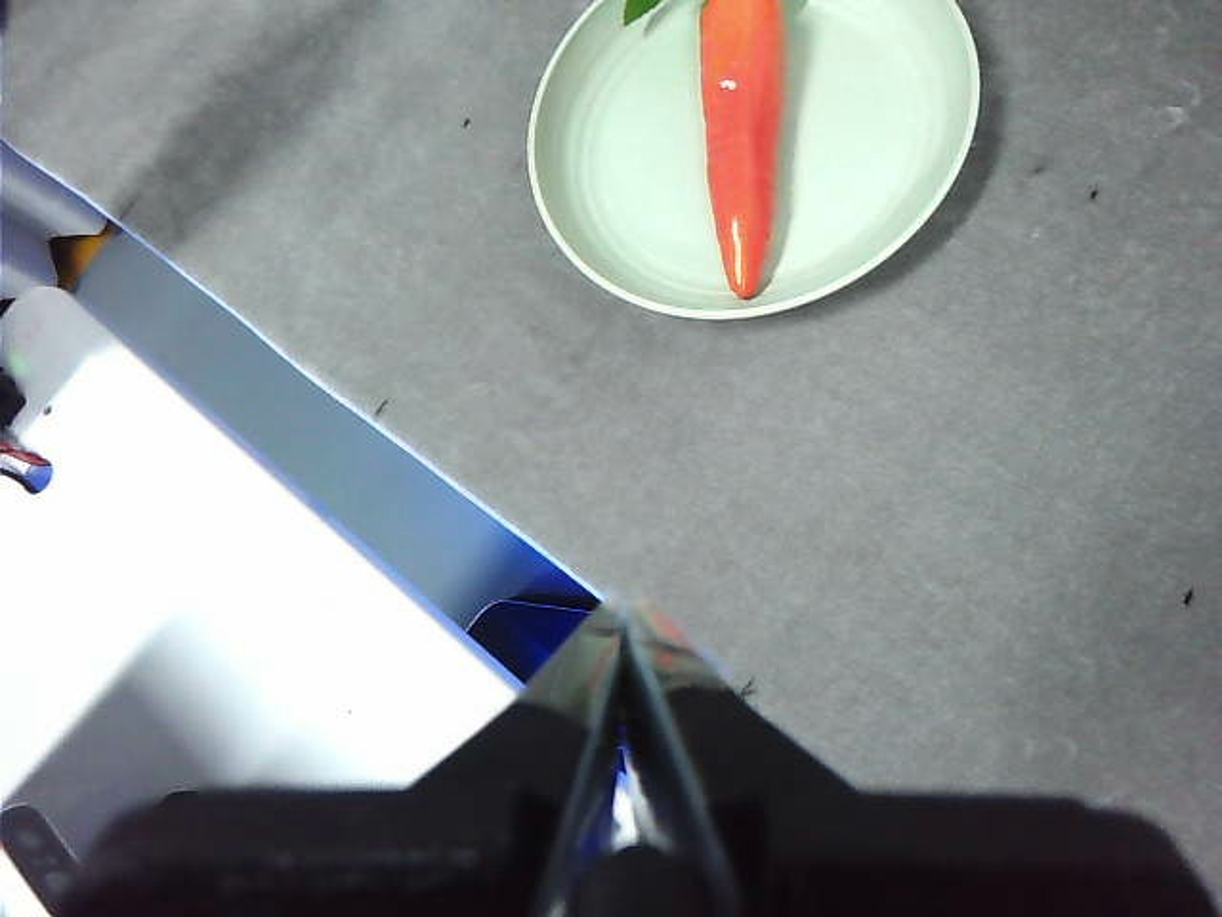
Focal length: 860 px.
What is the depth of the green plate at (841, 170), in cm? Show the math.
Physical size ≈ 19.6 cm
Opposite edges: (527, 160), (965, 160)
Size in the image = 965 - 527 = 438 px
Distance from the camera = focal length · physical size / size in the image = 860 · 19.6 / 438 = 38.5 cm
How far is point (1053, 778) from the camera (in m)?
0.307
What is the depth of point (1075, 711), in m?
0.310
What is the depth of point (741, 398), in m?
0.376
